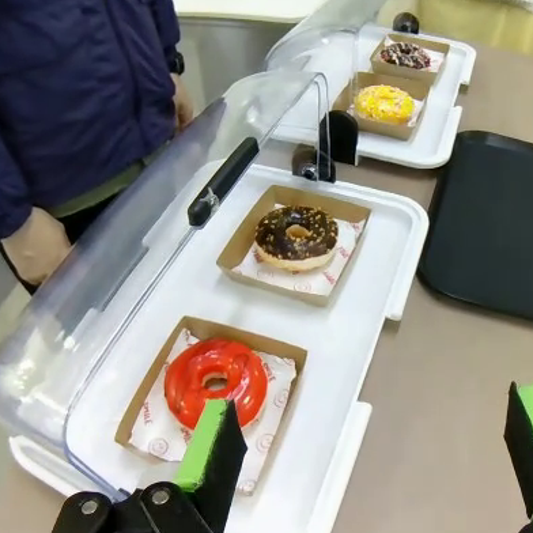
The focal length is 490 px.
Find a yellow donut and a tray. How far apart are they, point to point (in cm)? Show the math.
Yellow donut: at (382, 104), depth ~ 73.2 cm
Tray: at (427, 148), depth ~ 70.4 cm
Difference in the image plane ~ 9.9 cm
Depth difference = 73.2 - 70.4 = 2.8 cm
Distance = sqrt(difference in the image plane**2 + depth difference**2) = sqrt(9.9**2 + 2.8**2) = 10.3 cm
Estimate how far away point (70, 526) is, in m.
0.088
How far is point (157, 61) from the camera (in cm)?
65.2
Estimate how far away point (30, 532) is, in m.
0.334
